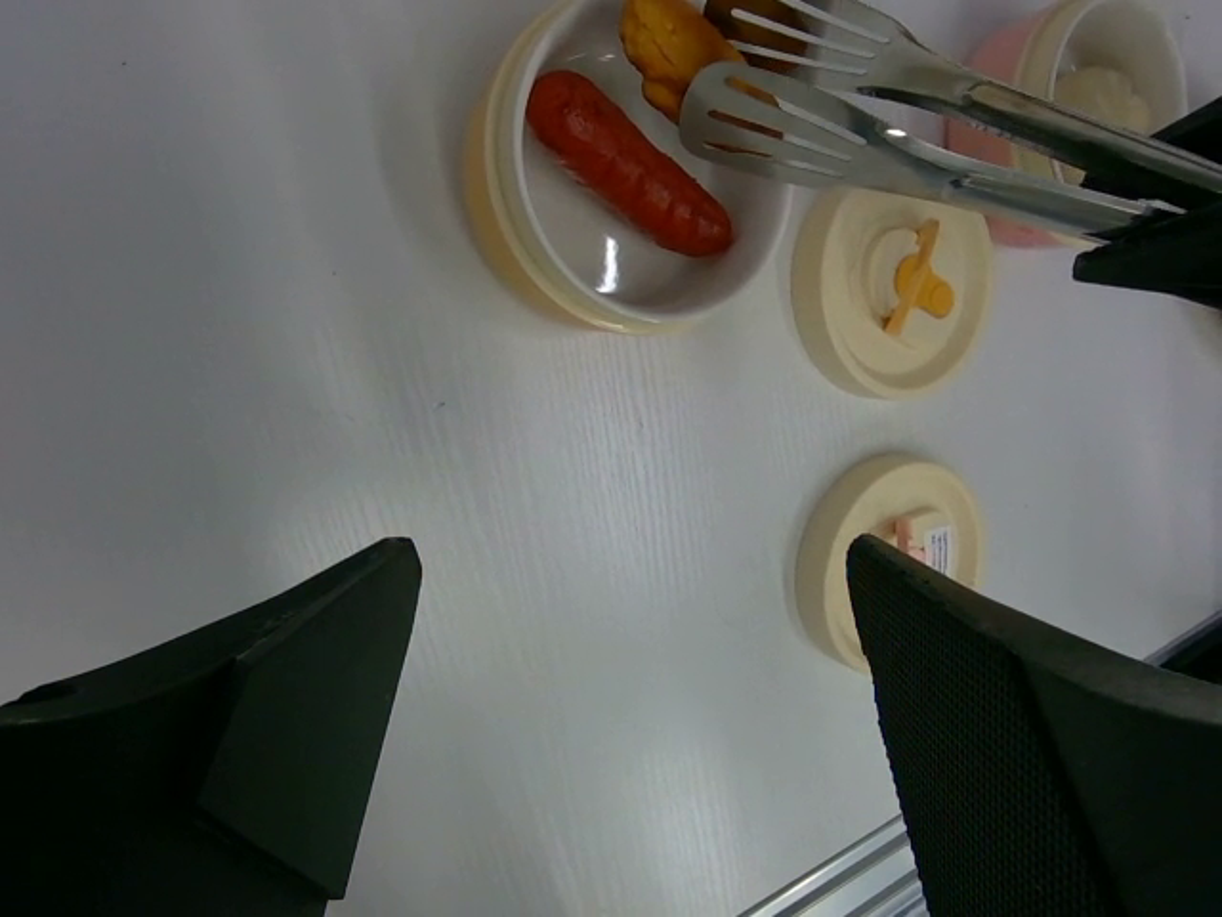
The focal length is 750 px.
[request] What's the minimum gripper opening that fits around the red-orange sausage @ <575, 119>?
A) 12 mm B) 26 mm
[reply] B
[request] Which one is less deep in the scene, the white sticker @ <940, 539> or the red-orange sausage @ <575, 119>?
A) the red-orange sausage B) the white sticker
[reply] A
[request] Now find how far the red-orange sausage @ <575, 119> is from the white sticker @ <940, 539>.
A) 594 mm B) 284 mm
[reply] B
